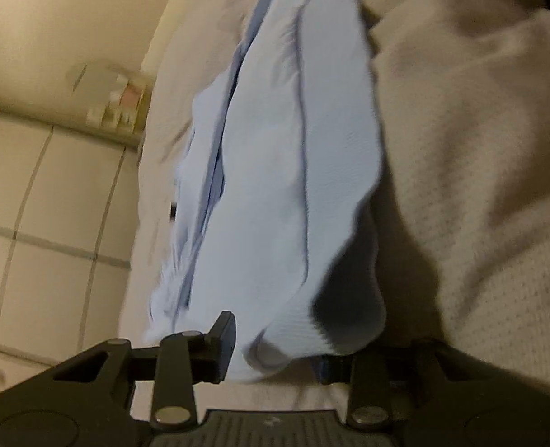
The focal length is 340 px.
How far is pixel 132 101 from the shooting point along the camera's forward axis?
1.98 metres

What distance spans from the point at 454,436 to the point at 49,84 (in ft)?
8.81

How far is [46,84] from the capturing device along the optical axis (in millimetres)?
1859

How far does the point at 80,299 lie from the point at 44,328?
342 mm

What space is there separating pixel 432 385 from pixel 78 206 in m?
2.52

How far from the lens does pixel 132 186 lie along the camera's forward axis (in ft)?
7.70

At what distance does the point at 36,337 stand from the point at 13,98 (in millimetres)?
1844

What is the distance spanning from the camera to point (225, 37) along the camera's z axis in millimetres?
571

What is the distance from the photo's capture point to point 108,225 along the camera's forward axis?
218.7 cm

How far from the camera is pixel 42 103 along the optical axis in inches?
78.92

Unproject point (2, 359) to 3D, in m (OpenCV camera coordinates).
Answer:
(-1.832, 0.876, 1.542)

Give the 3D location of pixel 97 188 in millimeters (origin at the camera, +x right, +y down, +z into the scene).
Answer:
(-1307, -275, 2224)

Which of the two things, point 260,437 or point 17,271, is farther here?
point 17,271

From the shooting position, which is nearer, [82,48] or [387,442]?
[387,442]

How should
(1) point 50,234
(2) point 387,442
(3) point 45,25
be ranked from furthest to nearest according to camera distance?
1. (1) point 50,234
2. (3) point 45,25
3. (2) point 387,442

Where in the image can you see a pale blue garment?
(288, 166)

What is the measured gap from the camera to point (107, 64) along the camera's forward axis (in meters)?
1.77

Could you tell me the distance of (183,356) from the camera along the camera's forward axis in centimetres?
8.6

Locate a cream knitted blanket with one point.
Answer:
[495,185]
